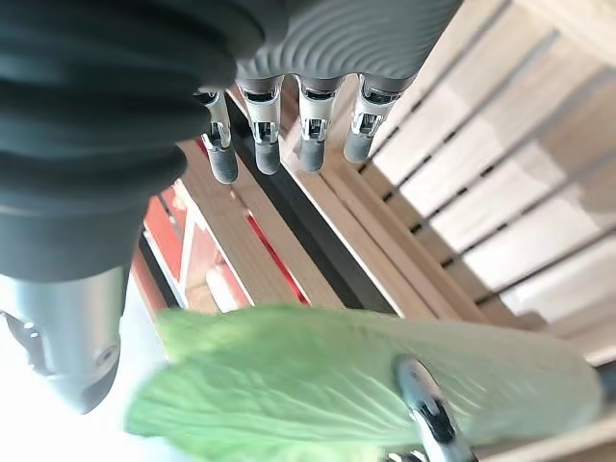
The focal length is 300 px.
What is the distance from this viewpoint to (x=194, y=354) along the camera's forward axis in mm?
112

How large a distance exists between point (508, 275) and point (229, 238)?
0.442m

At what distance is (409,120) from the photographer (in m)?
0.523

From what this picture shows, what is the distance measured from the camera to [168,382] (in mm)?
115

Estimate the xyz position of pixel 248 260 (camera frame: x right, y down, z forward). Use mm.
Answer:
(-67, 22, 460)

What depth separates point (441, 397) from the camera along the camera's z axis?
11.4cm

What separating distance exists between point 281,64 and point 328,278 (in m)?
0.440

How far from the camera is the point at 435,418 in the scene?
0.348 ft

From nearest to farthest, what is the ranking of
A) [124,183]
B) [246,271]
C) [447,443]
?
[124,183] → [447,443] → [246,271]

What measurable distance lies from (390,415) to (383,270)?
1.284ft

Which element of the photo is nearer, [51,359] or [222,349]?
[51,359]

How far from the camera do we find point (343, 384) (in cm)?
12.5

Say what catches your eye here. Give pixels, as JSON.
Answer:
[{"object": "cabbage", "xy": [366, 395]}]

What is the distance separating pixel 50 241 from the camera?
0.173 ft

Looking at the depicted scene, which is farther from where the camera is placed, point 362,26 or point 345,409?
point 345,409

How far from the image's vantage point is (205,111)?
2.50 inches

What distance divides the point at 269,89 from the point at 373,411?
13.5 centimetres

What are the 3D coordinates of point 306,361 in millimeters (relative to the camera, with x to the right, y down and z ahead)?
(5, 46, 122)
